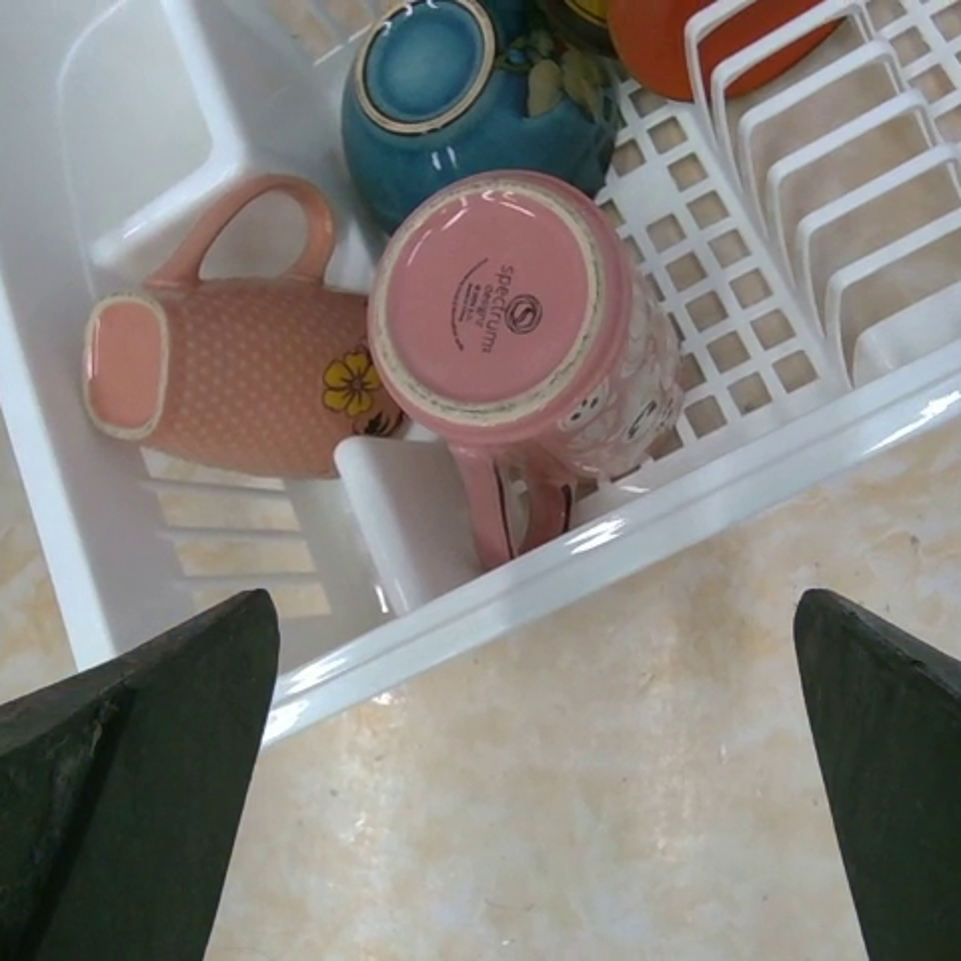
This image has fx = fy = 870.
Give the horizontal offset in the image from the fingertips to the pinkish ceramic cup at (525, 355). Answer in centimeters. left by 0.6 cm
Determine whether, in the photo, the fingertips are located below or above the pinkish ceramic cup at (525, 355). below
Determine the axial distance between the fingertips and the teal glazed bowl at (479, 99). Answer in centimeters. ~24.3 cm
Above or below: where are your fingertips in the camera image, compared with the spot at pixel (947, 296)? below
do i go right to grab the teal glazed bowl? nope
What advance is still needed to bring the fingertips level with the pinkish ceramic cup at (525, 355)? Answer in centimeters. ~11.6 cm
